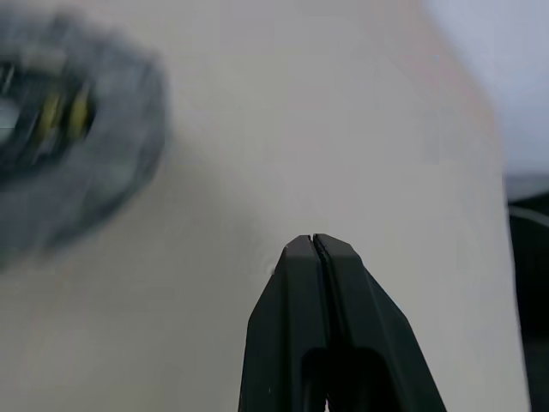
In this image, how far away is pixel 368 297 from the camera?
65 mm

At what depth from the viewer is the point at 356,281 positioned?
6.9cm

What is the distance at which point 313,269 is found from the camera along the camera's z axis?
72 millimetres

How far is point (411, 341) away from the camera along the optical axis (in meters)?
0.06

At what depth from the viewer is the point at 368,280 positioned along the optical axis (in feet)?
0.23

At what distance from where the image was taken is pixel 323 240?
0.09m

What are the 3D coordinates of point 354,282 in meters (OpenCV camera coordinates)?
(0.017, 0.015, 0.068)

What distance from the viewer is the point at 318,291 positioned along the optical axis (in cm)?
6.7

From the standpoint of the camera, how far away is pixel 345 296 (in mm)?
65

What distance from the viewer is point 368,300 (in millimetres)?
65
